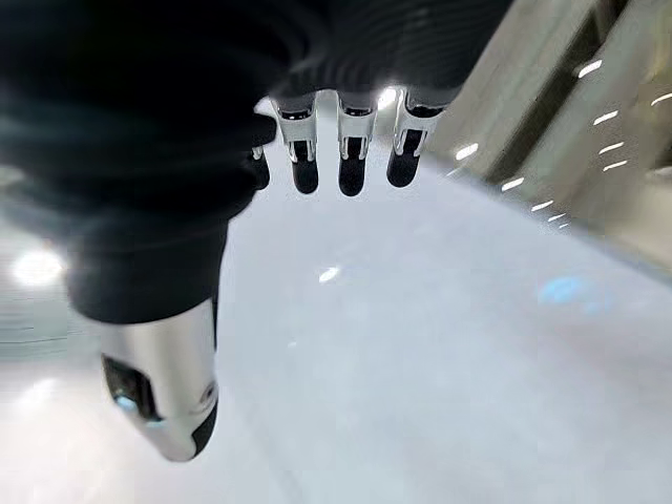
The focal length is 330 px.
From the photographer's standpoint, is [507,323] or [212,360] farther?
[507,323]

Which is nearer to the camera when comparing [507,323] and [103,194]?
[103,194]

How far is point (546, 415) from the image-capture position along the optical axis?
35.2 centimetres

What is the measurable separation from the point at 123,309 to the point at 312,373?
46.6 centimetres

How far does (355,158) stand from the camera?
182mm

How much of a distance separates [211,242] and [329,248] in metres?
0.458

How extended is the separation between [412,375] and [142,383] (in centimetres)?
41.6

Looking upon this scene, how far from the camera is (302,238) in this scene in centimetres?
54.0

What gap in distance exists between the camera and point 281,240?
55.5cm

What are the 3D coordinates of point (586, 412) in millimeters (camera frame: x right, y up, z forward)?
(264, -144, 327)

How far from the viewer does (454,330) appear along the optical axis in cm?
42.0

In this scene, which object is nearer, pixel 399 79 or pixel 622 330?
pixel 399 79

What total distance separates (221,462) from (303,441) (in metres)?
0.144

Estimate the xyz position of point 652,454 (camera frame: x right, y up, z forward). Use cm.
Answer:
(29.5, -16.6, 28.7)

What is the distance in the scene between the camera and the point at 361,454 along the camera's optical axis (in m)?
0.459

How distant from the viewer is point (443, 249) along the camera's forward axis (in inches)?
17.14

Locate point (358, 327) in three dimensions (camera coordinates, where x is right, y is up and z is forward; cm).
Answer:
(5.6, -8.7, 48.1)

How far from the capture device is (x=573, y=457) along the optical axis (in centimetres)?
33.2

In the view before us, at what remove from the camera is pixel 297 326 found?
1.709 ft

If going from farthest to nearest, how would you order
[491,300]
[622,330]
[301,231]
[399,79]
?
1. [301,231]
2. [491,300]
3. [622,330]
4. [399,79]

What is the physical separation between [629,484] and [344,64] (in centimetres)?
43.3

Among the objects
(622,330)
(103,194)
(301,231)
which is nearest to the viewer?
(103,194)

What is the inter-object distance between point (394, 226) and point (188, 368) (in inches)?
16.85
